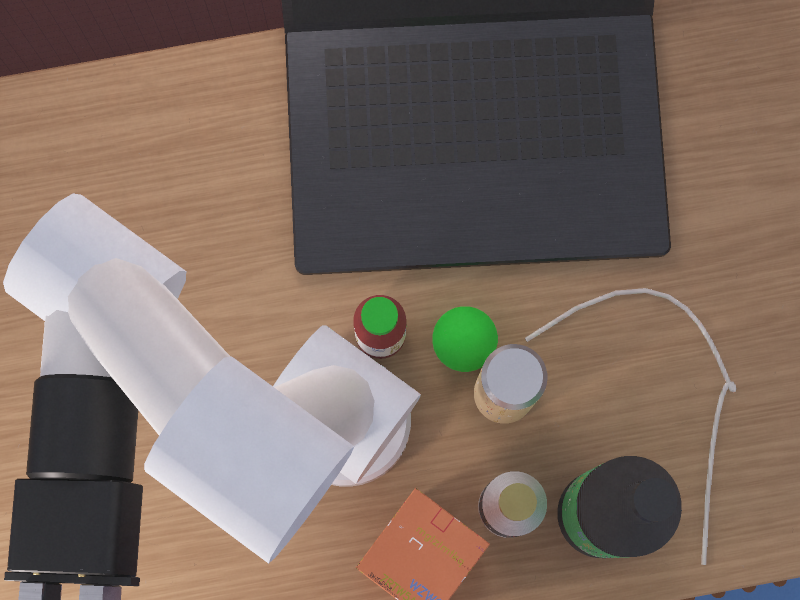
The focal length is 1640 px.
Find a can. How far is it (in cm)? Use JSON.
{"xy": [510, 383], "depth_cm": 130.6}
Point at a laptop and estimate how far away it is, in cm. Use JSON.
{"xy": [473, 133], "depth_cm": 146.3}
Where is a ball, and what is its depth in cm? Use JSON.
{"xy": [464, 338], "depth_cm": 138.9}
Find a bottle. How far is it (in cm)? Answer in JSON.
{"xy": [380, 326], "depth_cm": 133.8}
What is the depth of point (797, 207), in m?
1.467
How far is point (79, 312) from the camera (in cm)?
108.6
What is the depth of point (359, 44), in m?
1.477
